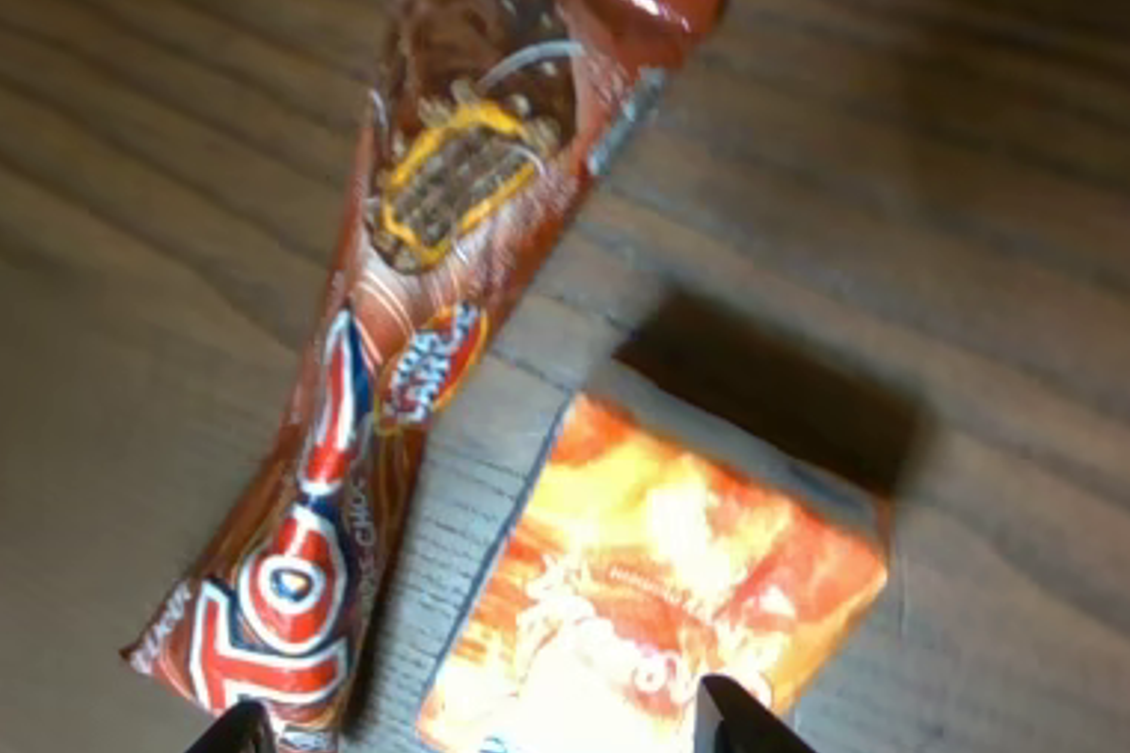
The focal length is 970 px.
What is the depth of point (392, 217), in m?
0.147
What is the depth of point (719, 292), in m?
0.159
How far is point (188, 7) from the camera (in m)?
0.183
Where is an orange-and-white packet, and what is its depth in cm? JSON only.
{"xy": [689, 561], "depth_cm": 14.4}
